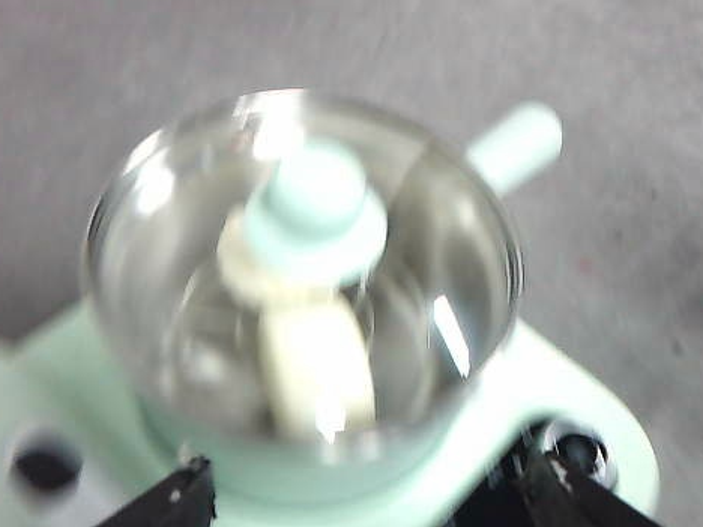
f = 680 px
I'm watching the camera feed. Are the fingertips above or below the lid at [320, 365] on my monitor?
below
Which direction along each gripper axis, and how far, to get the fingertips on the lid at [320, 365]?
left 2.0 centimetres, down 3.5 centimetres, forward 11.6 centimetres
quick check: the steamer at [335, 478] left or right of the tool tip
left
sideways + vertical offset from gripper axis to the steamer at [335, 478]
left 1.3 centimetres, down 6.4 centimetres
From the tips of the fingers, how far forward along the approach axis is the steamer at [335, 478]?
8.6 centimetres
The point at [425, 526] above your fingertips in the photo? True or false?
false
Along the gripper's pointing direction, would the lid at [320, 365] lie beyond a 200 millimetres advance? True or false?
false
